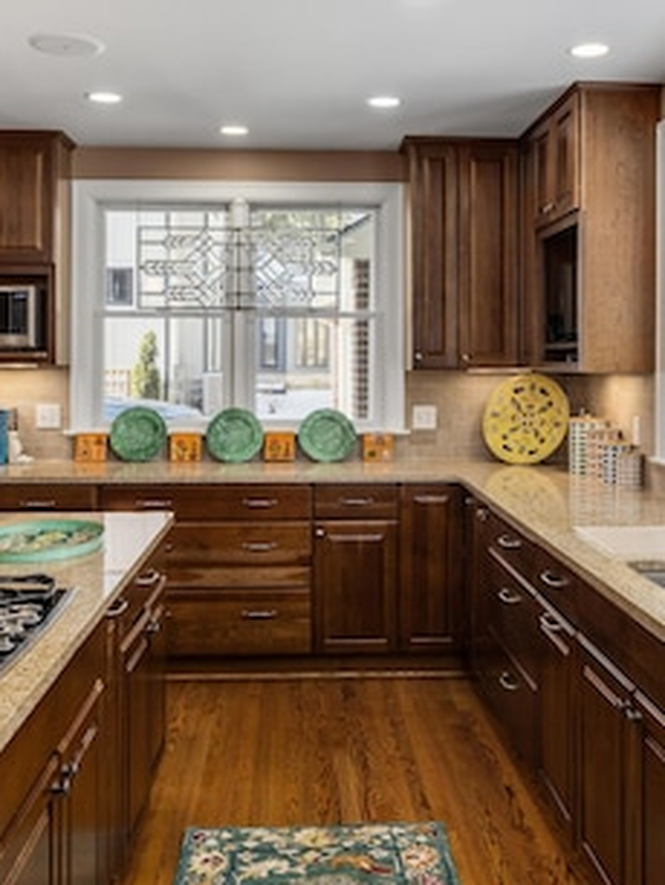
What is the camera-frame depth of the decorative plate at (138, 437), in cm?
583.2
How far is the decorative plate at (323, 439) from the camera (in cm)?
583.2
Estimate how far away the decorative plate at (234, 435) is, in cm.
584.0
